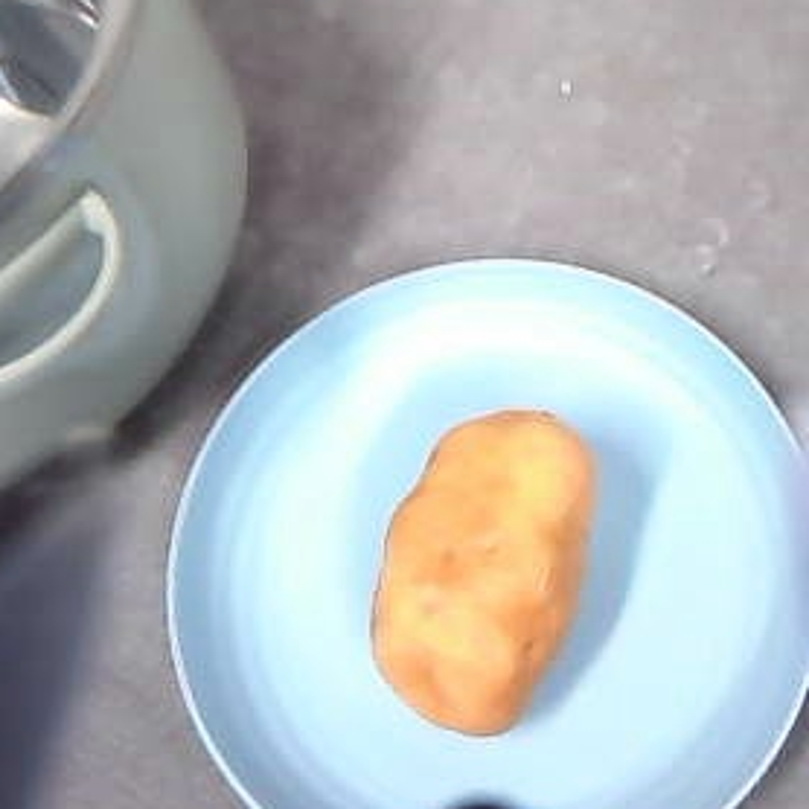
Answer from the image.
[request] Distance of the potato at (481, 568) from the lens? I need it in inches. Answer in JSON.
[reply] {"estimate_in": 14.3}
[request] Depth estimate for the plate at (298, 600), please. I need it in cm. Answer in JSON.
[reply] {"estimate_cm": 41.8}
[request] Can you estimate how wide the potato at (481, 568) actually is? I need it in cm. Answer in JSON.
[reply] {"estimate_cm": 5.7}
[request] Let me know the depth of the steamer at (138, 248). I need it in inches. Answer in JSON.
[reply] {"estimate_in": 15.7}
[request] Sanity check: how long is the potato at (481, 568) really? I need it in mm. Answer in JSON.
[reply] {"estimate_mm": 91}
